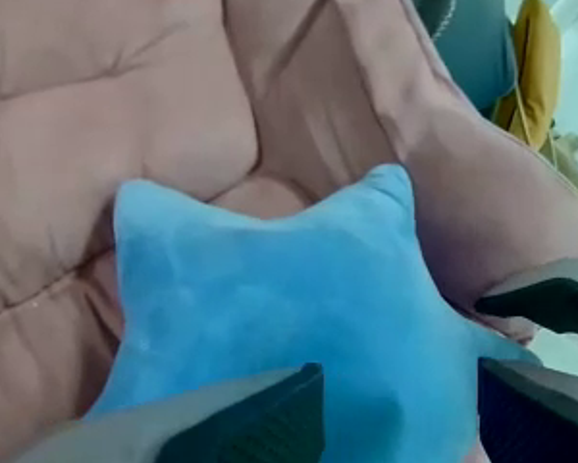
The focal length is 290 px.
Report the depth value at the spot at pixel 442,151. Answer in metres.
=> Approximately 0.229 metres
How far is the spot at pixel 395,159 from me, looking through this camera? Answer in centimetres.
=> Approximately 24.9 centimetres
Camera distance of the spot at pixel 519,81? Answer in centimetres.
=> Approximately 57.8 centimetres
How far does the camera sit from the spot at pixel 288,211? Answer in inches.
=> Approximately 11.7 inches
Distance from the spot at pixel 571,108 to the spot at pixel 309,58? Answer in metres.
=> Approximately 4.945 metres
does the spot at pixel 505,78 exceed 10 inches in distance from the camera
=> Yep
